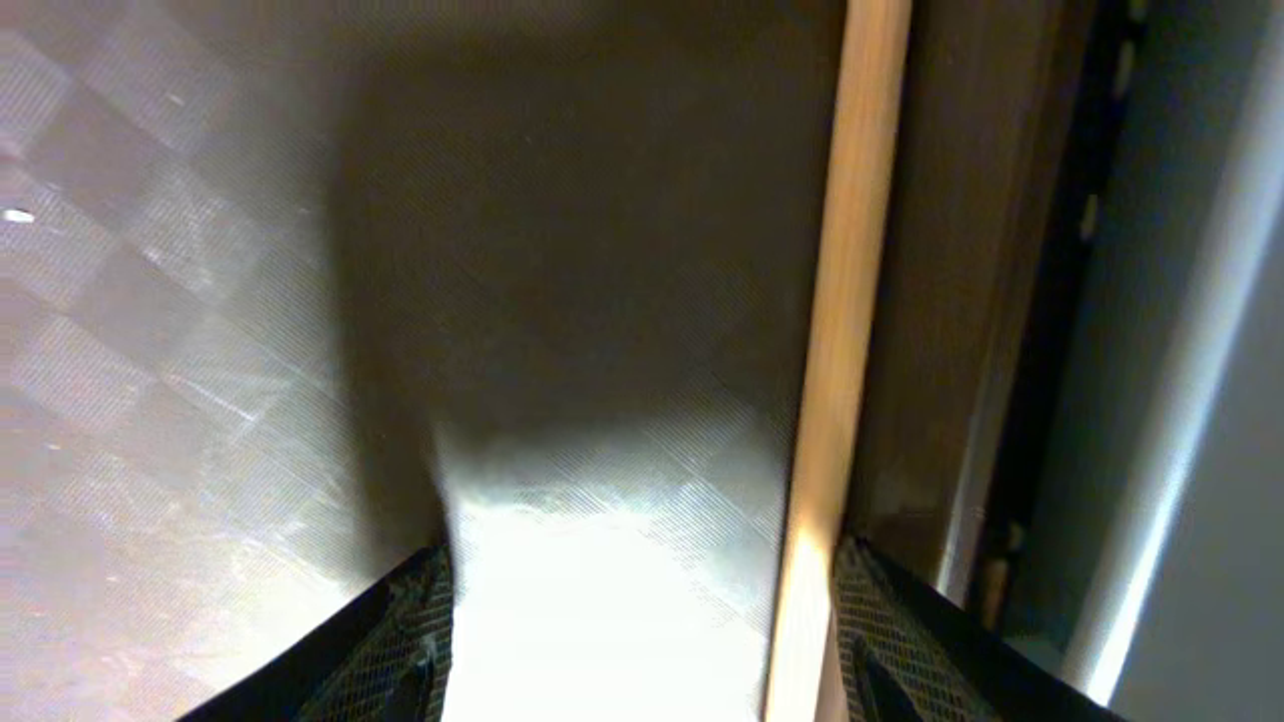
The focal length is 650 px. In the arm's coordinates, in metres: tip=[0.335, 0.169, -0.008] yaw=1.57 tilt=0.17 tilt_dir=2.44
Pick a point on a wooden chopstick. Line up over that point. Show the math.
Wooden chopstick: pixel (839, 301)
Going straight down, the gripper lands at: (632, 585)
Error right in the image ≈ 0.025 m
Error up in the image ≈ 0.044 m
Image right, in the arm's axes = (cos(yaw), sin(yaw)) = (cos(1.57), sin(1.57)) = (0.001, 1.000)
Image up, in the arm's axes = (-sin(yaw), cos(yaw)) = (-1.000, 0.001)
Move = error right · image right + error up · image up = 0.025 · (0.001, 1.000) + 0.044 · (-1.000, 0.001) = (-0.044, 0.025) m
Target = tip + move = (0.335, 0.169) + (-0.044, 0.025) = (0.291, 0.194) m
Length of the move = √((-0.044)² + 0.025²) = 0.051 m
Lined up already (within 0.02 m)? 0.051 ≥ 0.02, so no
